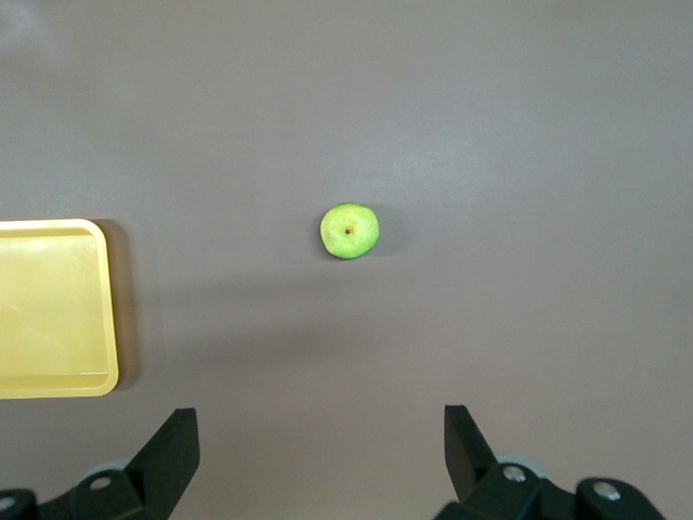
For a straight-on approach to the apple, shift the end effector 1.6 cm right and 5.9 cm up.
From where the picture was taken, the apple is about 55.0 cm away.
